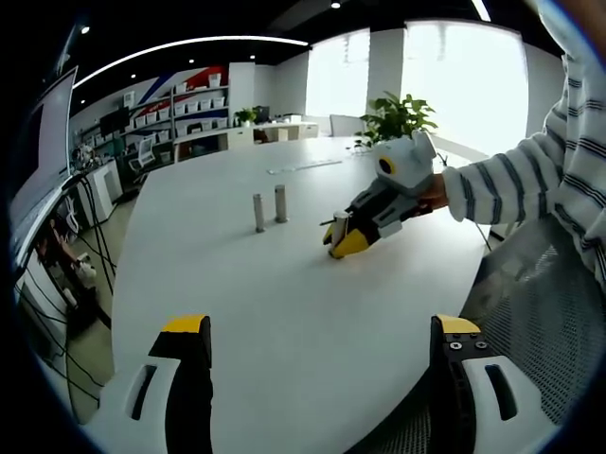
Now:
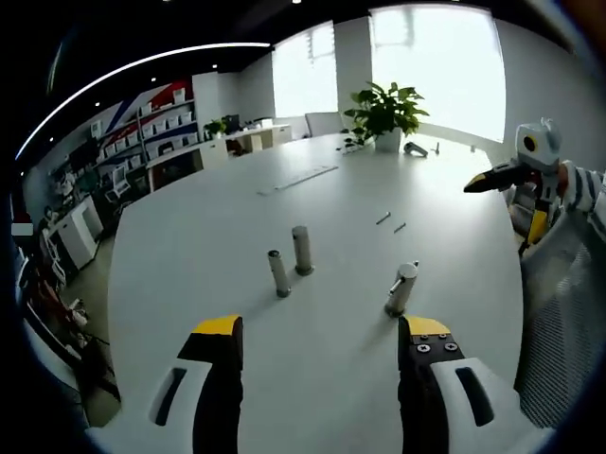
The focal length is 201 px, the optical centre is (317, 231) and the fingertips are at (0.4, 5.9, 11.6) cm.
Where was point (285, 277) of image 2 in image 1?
[262, 216]
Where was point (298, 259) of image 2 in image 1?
[277, 210]
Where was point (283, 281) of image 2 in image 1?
[261, 220]
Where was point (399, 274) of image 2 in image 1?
[334, 216]
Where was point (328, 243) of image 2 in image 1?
[308, 212]
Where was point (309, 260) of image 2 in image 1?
[284, 213]
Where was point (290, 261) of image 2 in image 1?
[270, 211]
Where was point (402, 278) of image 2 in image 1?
[335, 218]
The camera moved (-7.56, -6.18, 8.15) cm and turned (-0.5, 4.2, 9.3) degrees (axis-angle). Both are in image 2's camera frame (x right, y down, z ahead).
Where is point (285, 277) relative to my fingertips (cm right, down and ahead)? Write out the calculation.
In image 1: (262, 216)
Lens distortion: small
With the camera's turn undone = (262, 216) rotated by (0.5, -4.2, -9.3) degrees = (244, 224)
Disparity in y = 224 - 277 = -53 px
Pixels from centre = 224 - 231 = -7 px
Depth = (focal length * move down - pixels from centre * move ahead) / disparity = (201 * (-6.18) - (-7) * 8.15) / (-53) = (-1242.18 - (-57.05)) / (-53) = -1185.13 / (-53) = 22.4 cm
Right of the camera ≈ -3.7 cm
Down from the camera ≈ 5.2 cm
Offset = (right, down, depth) - fingertips = (-3.7, 5.2, 22.4) - (0.4, 5.9, 11.6) = (-4.1, -0.7, 10.8) cm
Between the fingers? no
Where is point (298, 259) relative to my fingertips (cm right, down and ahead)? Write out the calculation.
In image 1: (277, 210)
Lens distortion: small
With the camera's turn undone = (277, 210) rotated by (0.5, -4.2, -9.3) degrees = (258, 216)
Disparity in y = 216 - 259 = -43 px
Pixels from centre = 216 - 231 = -15 px
Depth = (focal length * move down - pixels from centre * move ahead) / disparity = (201 * (-6.18) - (-15) * 8.15) / (-43) = (-1242.18 - (-122.25)) / (-43) = -1119.93 / (-43) = 26.0 cm
Right of the camera = (x - centre x) * depth / focal length = (298 - 317) * 26.0 / 201 = -2.5 cm
Down from the camera = (y - centre y) * depth / focal length = (259 - 231) * 26.0 / 201 = 3.6 cm
Offset = (right, down, depth) - fingertips = (-2.5, 3.6, 26.0) - (0.4, 5.9, 11.6) = (-2.9, -2.3, 14.4) cm
Between the fingers? no
